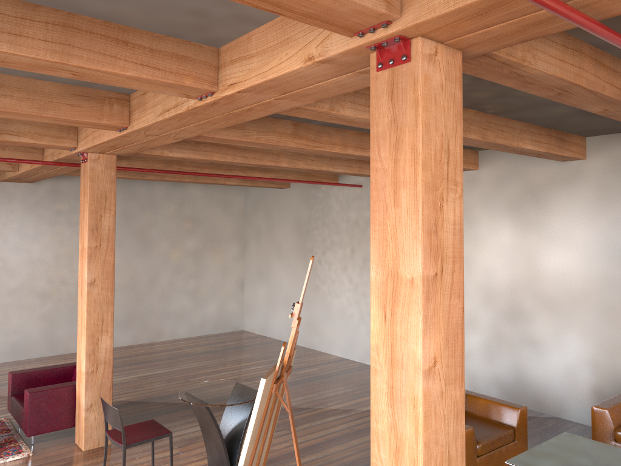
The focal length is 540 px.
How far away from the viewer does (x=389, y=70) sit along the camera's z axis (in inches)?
91.9

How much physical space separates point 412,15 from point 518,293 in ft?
18.9

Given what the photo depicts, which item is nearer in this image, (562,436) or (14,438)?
(562,436)

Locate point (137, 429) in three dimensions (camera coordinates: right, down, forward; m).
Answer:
(-1.35, 1.74, 4.21)

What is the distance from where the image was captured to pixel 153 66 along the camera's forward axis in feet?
9.90

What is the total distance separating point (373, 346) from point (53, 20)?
222 cm

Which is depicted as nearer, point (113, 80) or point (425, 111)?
point (425, 111)

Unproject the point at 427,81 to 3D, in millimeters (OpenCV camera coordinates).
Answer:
(483, -524, 2225)

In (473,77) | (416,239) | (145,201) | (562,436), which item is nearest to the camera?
(416,239)

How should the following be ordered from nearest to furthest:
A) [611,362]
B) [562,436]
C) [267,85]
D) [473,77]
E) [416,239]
[416,239] → [267,85] → [473,77] → [562,436] → [611,362]

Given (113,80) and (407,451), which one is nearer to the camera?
(407,451)

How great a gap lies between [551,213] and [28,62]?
6.01 m

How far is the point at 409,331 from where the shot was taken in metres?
2.21

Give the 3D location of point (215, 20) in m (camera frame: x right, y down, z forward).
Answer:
(-0.50, -0.99, 2.85)

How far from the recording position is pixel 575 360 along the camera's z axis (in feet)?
21.1

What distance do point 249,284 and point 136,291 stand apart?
2498 mm

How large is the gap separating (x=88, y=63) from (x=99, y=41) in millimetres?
139

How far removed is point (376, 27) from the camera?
222 centimetres

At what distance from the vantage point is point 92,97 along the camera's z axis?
13.9 ft

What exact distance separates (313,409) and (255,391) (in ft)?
8.42

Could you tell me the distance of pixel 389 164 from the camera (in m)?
2.32

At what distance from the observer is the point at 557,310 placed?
6.61 metres

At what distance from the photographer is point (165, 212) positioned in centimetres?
1108
